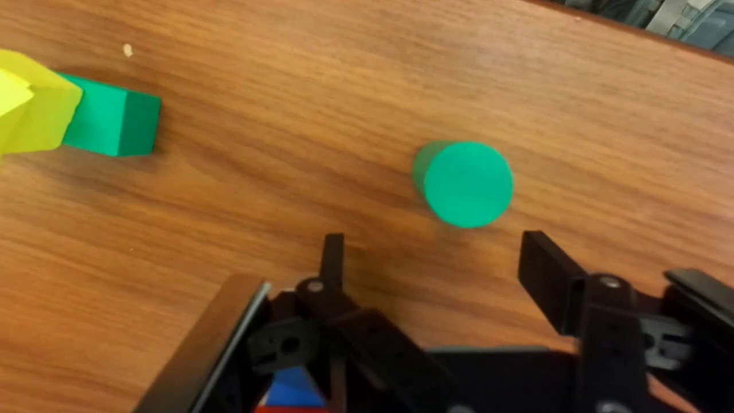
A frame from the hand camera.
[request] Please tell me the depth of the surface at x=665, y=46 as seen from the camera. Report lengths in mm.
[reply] 192 millimeters
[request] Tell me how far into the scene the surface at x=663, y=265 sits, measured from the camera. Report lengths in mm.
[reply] 212 millimeters
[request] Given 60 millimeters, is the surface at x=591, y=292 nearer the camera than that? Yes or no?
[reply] no
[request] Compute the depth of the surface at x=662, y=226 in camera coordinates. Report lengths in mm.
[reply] 208 millimeters
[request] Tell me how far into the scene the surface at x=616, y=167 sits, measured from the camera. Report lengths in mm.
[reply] 203 millimeters
